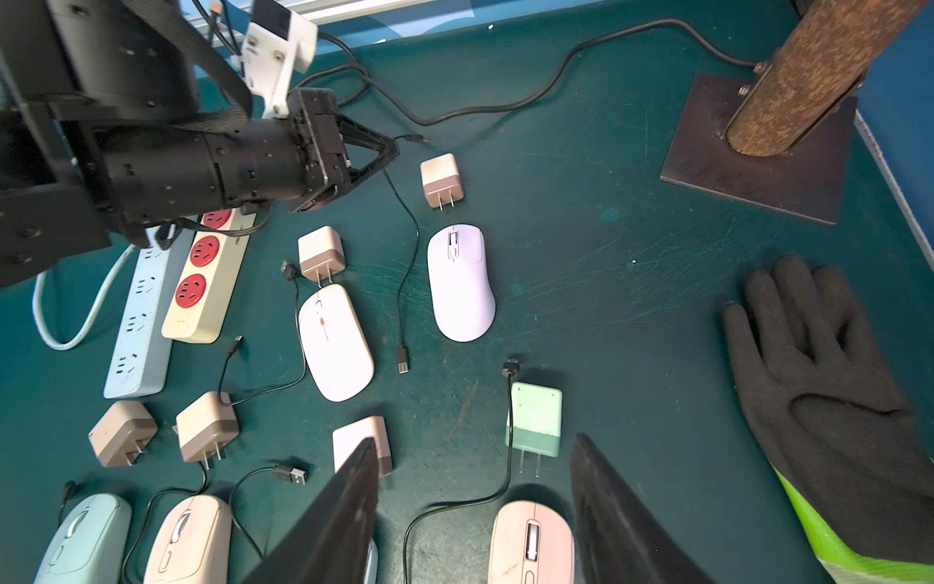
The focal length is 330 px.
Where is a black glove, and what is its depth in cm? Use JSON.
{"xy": [829, 385], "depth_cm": 23.9}
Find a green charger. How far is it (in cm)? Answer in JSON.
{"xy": [533, 420], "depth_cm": 26.2}
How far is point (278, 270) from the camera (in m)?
0.394
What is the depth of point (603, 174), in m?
0.358
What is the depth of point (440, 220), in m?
0.377
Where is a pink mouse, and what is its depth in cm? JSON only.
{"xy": [531, 542], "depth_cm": 23.2}
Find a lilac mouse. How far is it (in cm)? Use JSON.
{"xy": [460, 284], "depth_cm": 30.8}
